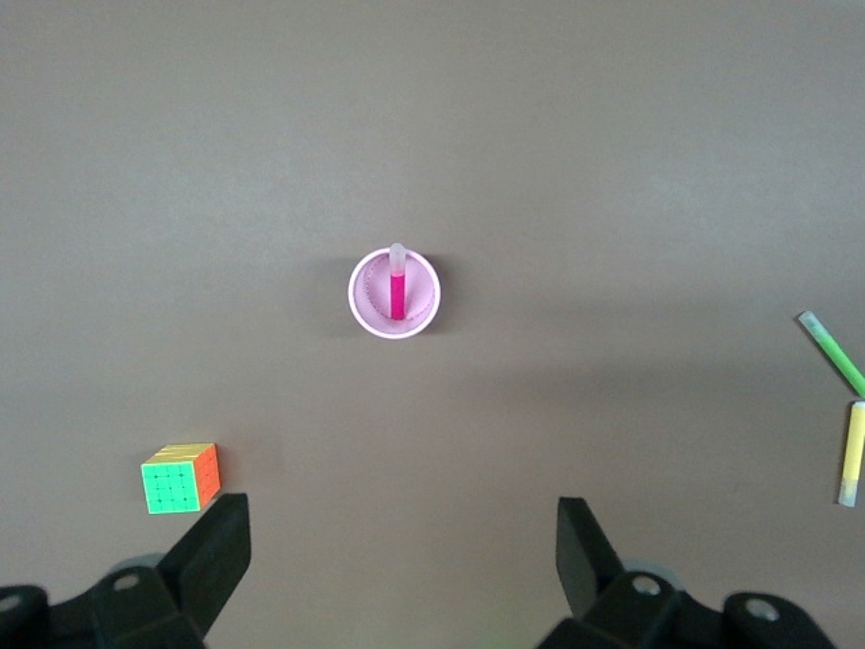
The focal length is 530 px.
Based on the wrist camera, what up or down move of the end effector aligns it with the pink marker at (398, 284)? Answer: Go 0.076 m up.
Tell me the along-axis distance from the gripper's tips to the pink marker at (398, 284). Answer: 0.386 m ahead.
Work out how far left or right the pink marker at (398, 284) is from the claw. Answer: For the pink marker at (398, 284): 0.030 m left.
